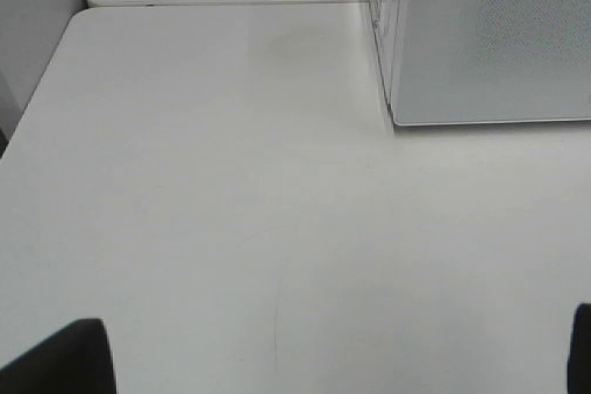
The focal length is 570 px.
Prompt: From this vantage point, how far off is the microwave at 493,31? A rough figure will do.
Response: Maybe 451 millimetres.

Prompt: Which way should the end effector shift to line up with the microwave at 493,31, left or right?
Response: I'd say right.

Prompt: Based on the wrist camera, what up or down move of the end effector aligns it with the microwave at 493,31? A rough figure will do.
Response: That's 34 millimetres up, gripper frame.

